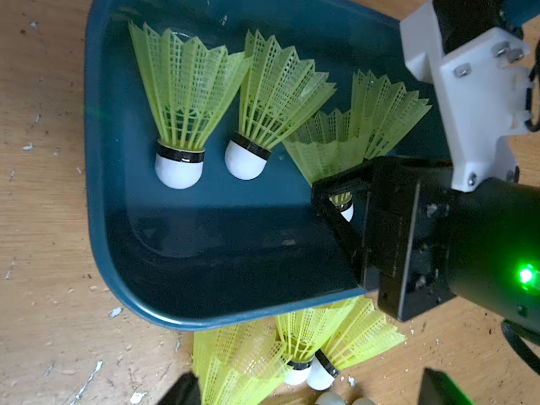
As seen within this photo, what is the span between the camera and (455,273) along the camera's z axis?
0.146 metres

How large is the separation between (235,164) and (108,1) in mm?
103

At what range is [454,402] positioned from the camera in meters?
0.073

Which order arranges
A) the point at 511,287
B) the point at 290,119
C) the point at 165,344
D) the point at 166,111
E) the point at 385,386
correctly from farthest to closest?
the point at 385,386 > the point at 165,344 > the point at 290,119 > the point at 166,111 > the point at 511,287

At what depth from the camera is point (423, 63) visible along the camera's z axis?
155 millimetres

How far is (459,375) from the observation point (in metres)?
0.398

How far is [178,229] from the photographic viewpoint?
226 millimetres

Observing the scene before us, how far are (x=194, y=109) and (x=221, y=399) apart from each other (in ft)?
0.524

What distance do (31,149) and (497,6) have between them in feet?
0.755

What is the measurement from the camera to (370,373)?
12.77 inches

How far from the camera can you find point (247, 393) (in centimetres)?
22.2

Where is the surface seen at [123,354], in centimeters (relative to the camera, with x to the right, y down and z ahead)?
(-8.6, 8.5, 22.1)

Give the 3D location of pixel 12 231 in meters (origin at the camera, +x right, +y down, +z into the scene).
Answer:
(-0.129, 0.013, 0.190)

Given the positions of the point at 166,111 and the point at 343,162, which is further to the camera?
the point at 343,162

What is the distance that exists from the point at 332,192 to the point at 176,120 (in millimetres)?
94

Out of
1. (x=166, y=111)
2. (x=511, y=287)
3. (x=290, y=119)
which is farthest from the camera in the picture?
(x=290, y=119)

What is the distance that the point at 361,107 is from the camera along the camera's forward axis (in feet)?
0.743

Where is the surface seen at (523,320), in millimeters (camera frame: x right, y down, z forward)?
(95, 41, 122)

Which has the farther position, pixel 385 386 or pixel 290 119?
pixel 385 386

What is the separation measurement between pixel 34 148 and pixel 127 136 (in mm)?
44

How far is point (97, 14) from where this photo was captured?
14.3 centimetres

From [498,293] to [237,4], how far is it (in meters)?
0.184
